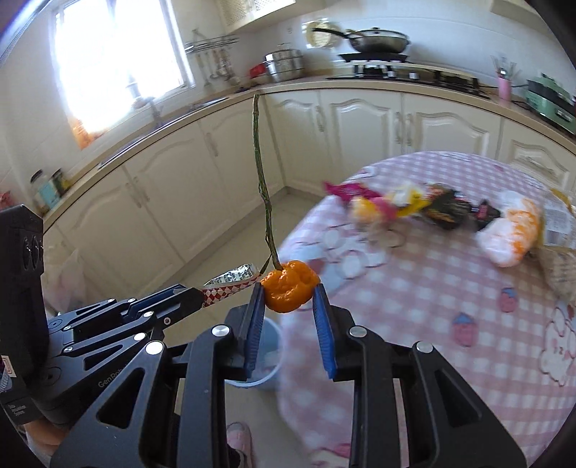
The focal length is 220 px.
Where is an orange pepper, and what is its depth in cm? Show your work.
Position in the image: (288, 288)
Edges: (277, 269), (301, 304)
Size in pixels = sqrt((301 - 277)^2 + (304 - 269)^2) = 42 px
Actual size: about 2.5 cm
Depth = focal length * actual size / size in pixels = 220 * 2.5 / 42 = 13.1 cm
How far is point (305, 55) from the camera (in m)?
1.281
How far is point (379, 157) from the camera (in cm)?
93.2
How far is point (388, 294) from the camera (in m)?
0.175
